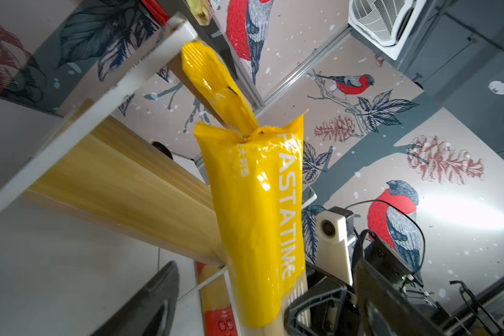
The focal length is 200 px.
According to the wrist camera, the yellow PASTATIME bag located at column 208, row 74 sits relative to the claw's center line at seventy-two millimetres up.
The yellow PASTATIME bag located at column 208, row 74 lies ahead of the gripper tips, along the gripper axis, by eighty-eight millimetres.
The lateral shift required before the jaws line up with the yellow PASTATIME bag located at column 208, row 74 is thirty-eight millimetres left.
